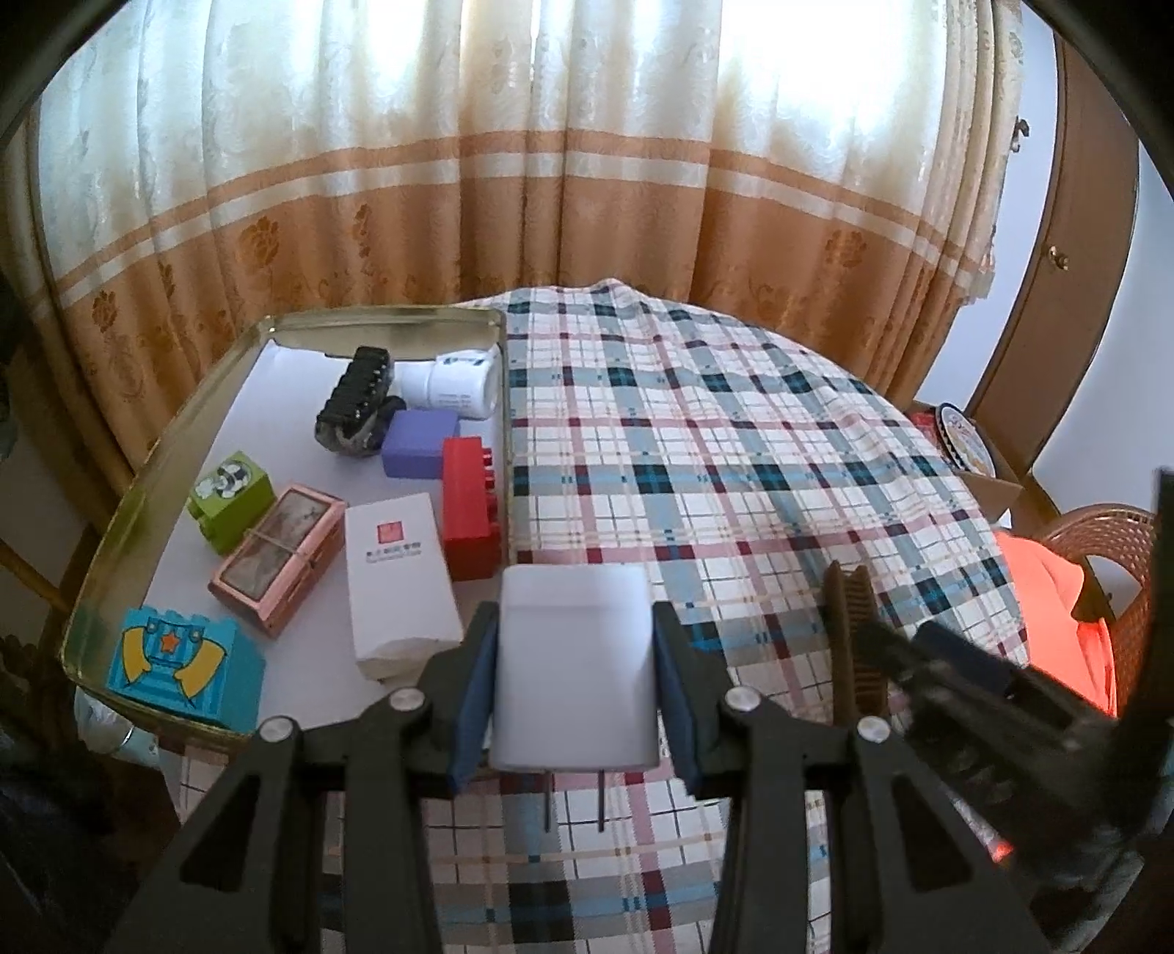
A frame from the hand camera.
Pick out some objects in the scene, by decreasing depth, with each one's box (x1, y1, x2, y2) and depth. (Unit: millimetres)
- white plastic bottle: [393, 345, 501, 420]; 246 mm
- purple block: [381, 409, 459, 480]; 222 mm
- black plastic object: [315, 346, 406, 456]; 206 mm
- red toy block: [442, 437, 501, 581]; 174 mm
- green toy block: [187, 451, 275, 556]; 164 mm
- pink rectangular box: [208, 484, 346, 637]; 164 mm
- white cardboard box: [346, 493, 463, 680]; 150 mm

